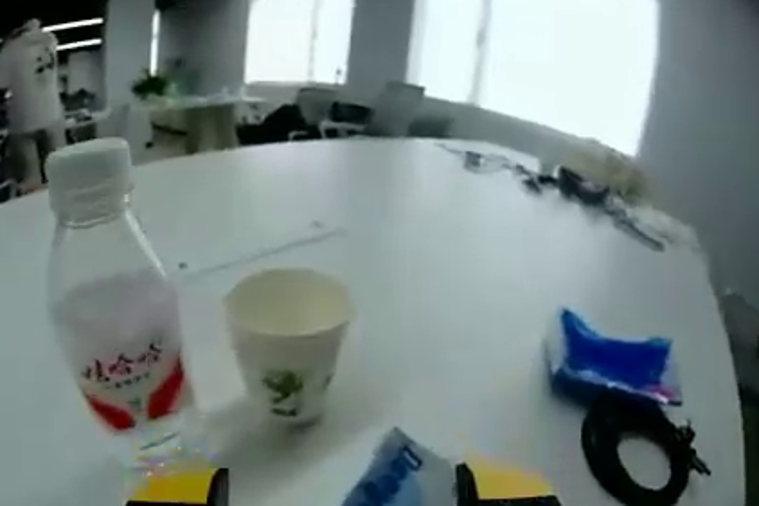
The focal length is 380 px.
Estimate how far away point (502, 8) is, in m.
1.736
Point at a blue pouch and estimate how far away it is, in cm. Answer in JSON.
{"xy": [612, 359], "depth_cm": 26.2}
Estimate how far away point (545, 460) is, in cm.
21.7
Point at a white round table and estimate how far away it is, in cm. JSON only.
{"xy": [437, 215], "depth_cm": 60.2}
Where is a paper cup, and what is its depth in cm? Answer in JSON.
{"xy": [290, 341], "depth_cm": 18.5}
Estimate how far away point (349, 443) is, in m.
0.228
